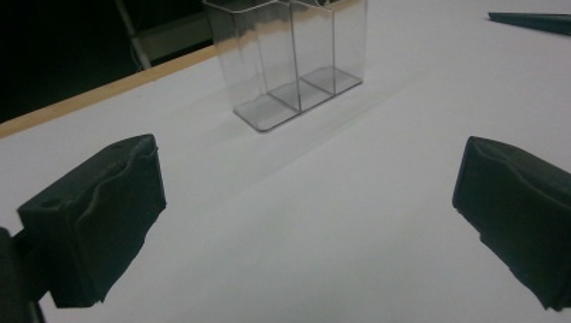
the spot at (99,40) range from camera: 138.4 centimeters.
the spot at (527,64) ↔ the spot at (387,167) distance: 21.3 centimeters.
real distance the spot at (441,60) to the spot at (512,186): 30.7 centimeters.
